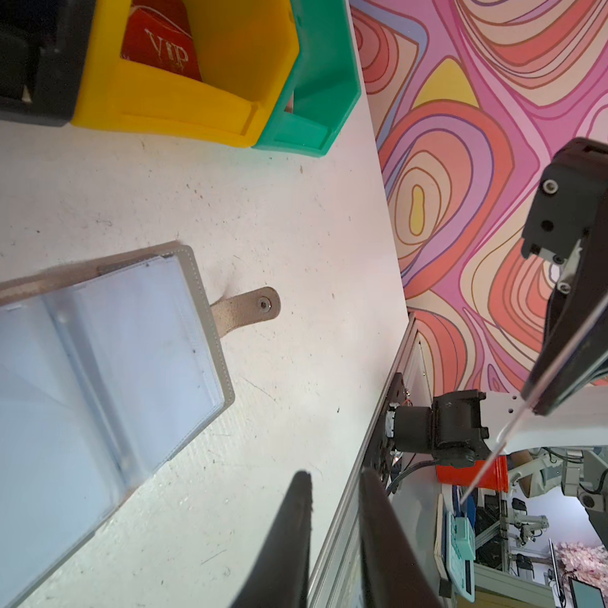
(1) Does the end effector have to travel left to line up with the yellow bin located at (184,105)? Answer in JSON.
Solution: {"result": true}
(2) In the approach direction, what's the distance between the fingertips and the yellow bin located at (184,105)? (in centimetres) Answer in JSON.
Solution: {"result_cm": 13.8}
